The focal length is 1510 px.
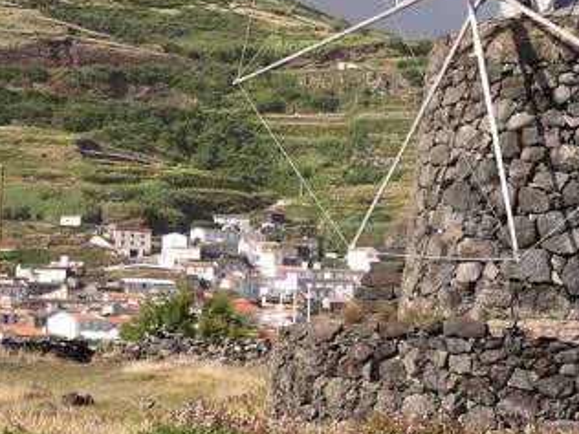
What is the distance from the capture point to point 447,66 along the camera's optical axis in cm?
1693

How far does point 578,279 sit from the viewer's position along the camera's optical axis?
15486 millimetres

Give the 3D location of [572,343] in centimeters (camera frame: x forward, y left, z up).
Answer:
(1449, -273, -122)

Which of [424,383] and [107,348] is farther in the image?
[107,348]

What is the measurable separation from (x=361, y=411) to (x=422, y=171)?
132 inches

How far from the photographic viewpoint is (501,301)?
15779 millimetres

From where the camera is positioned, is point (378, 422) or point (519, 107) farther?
point (519, 107)

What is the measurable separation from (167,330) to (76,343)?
5.90m

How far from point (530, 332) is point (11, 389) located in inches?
272

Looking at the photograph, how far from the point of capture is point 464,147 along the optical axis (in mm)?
16508

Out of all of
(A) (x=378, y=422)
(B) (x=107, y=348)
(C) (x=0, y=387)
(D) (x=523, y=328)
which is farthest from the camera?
(B) (x=107, y=348)

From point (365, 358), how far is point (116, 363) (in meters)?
11.9

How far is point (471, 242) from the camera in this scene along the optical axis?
635 inches

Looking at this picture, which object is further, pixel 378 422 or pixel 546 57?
pixel 546 57

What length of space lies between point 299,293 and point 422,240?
199ft

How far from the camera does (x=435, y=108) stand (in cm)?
1733

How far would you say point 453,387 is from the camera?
14.9m

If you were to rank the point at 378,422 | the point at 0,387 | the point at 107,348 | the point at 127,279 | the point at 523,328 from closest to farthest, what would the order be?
the point at 378,422, the point at 523,328, the point at 0,387, the point at 107,348, the point at 127,279

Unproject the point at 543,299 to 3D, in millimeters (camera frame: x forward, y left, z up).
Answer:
(15569, -2628, -860)

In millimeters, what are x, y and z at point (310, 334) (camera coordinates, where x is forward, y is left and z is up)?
(16256, -230, -1248)

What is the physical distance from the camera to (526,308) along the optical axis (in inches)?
614

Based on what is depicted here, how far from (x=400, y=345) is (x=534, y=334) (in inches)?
59.3

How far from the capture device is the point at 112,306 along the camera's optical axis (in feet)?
228
